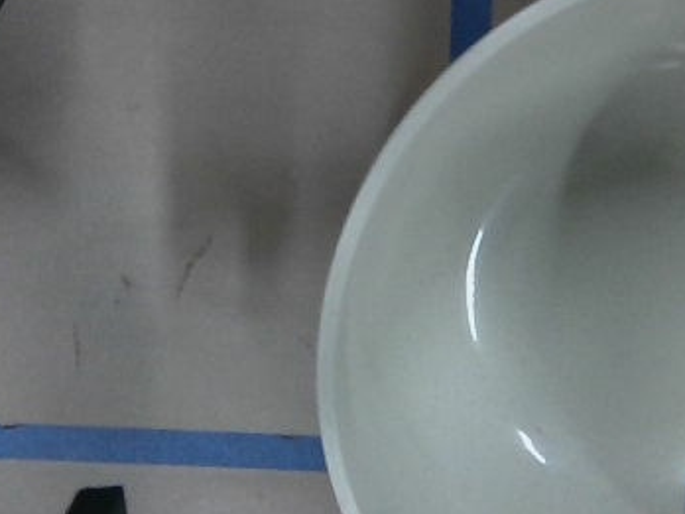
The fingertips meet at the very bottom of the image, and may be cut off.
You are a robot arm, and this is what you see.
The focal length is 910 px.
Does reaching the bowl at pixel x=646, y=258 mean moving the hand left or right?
right
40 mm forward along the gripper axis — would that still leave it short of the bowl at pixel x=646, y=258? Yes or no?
yes
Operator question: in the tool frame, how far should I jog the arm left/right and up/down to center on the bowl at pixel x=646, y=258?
right 67 mm, up 28 mm
